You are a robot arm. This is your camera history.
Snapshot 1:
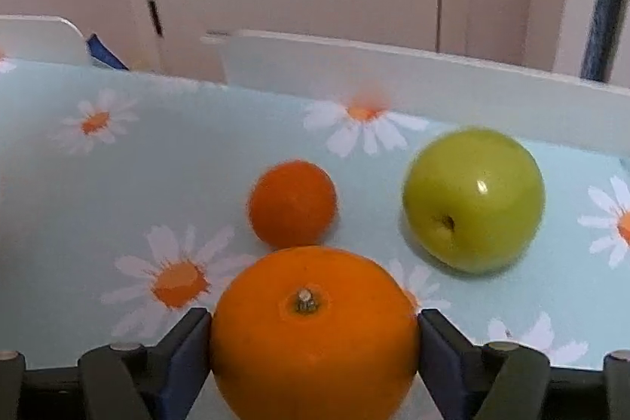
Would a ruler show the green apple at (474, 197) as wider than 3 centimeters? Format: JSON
{"value": true}
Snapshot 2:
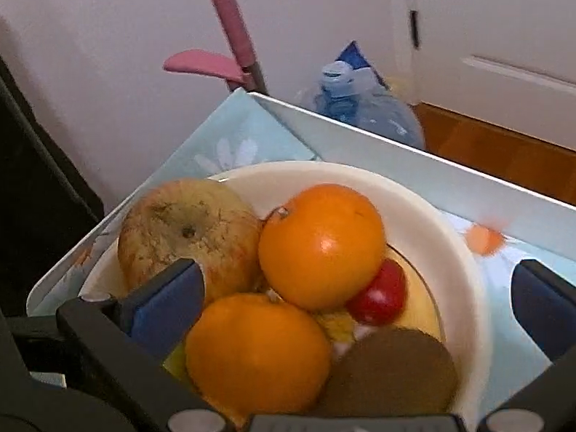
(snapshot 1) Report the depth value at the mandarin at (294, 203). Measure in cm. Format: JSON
{"value_cm": 21.6}
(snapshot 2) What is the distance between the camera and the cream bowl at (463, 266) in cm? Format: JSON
{"value_cm": 23.8}
